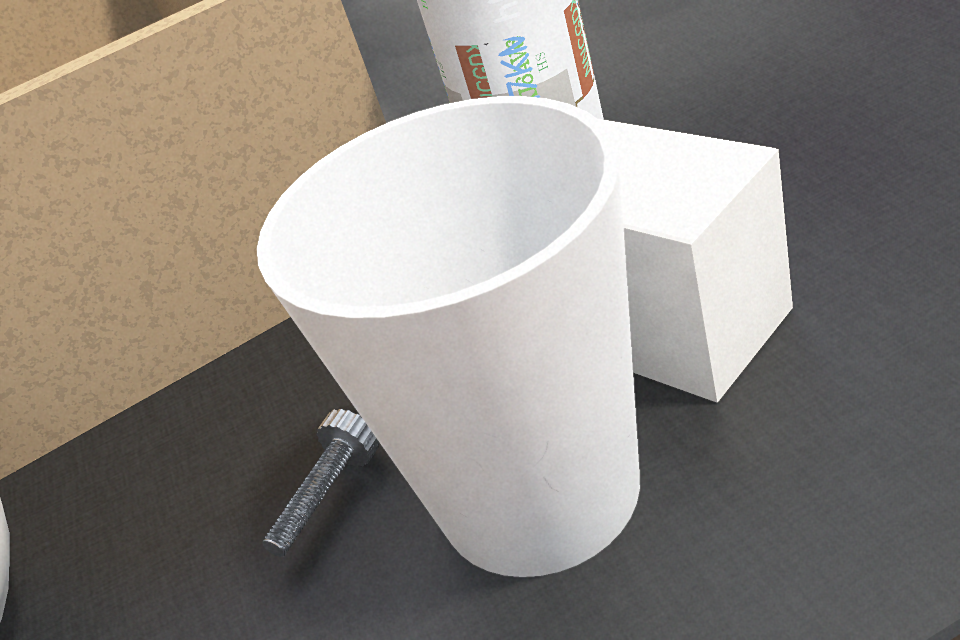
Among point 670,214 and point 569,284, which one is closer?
point 569,284

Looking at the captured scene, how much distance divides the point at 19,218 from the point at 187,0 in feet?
0.91

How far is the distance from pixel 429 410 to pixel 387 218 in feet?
0.23

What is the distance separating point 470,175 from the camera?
0.26m

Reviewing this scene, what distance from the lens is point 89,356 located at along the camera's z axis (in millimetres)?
355

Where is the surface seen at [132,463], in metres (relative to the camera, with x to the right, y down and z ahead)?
(-0.122, 0.050, 0.346)

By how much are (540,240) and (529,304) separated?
73mm

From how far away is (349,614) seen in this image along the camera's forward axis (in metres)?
0.27

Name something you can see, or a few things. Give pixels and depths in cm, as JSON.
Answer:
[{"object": "bolt", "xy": [340, 451], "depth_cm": 30.5}]

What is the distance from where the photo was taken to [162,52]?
32.0 cm

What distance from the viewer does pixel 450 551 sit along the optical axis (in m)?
0.28

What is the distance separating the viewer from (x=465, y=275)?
0.913ft

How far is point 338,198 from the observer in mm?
252

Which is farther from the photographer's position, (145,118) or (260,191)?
(260,191)

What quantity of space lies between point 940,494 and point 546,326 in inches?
4.80

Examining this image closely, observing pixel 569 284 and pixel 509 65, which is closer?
pixel 569 284

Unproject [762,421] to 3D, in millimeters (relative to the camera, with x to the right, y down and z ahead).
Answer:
(82, 29, 285)

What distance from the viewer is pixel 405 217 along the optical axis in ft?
0.87
